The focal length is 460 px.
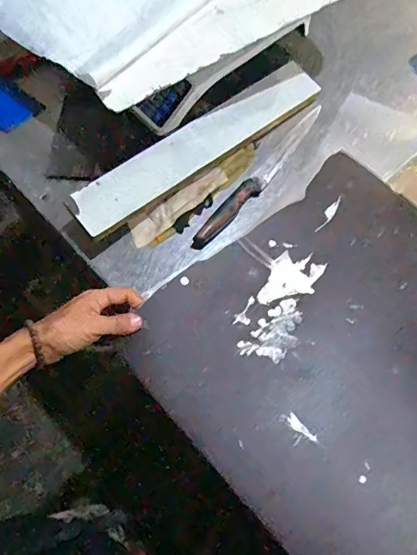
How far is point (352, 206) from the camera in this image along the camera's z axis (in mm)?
596

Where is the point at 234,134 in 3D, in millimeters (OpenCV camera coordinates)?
(38, -214, 685)

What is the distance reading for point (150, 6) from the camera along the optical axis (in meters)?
0.627

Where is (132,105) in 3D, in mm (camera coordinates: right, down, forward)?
(-99, -223, 590)

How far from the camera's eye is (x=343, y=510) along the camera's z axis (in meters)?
0.456

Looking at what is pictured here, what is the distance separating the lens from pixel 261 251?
56.6cm

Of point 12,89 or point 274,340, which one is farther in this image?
point 12,89

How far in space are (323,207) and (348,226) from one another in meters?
0.040

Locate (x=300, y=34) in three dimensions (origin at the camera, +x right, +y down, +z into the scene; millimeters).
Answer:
(152, -399, 757)

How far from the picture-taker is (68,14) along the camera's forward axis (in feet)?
2.000

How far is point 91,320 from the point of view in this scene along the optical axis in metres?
0.496

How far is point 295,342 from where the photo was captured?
0.530m

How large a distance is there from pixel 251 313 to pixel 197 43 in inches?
14.44

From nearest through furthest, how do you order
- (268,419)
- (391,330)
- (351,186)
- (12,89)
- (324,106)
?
(268,419) → (391,330) → (351,186) → (12,89) → (324,106)

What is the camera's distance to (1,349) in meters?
0.450

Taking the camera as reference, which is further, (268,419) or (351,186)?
(351,186)

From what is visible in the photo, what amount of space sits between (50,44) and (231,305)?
16.90 inches

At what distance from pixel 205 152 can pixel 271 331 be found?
0.288 meters

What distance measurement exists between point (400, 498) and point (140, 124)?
556mm

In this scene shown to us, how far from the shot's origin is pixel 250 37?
2.045ft

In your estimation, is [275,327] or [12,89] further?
[12,89]

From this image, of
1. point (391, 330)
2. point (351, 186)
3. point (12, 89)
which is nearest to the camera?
point (391, 330)

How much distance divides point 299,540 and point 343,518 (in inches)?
2.03
